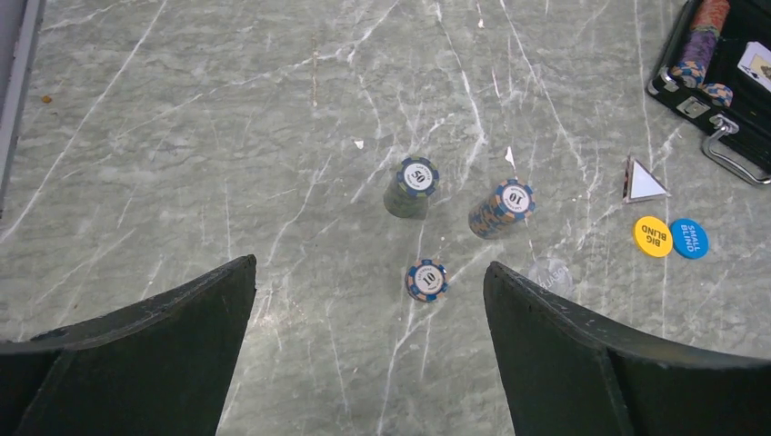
(1) how far sideways is the yellow disc from the tool tip
(in cm) Leave out the unit. Positive means right.
Solution: 31.9
(2) remaining end effector advance to the yellow disc, in cm? Leave out the unit.
Solution: 19.8
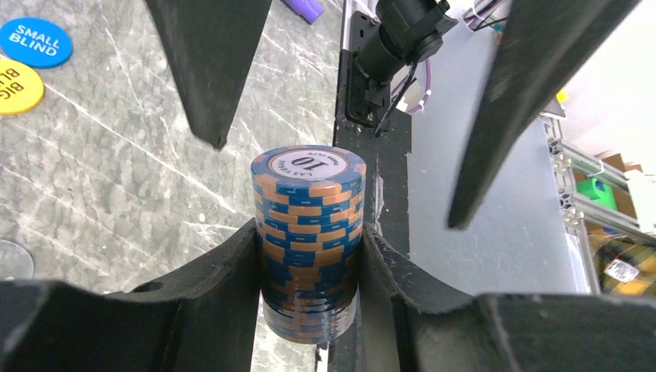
(3) how far sideways is the yellow disc @ (21, 83) from the tool tip
(in cm) Leave out the unit. Use signs: + is right.
Solution: -25.5
(4) remaining end effector advance to the round blue disc @ (35, 42), in cm? Leave out the unit.
Solution: 20.4
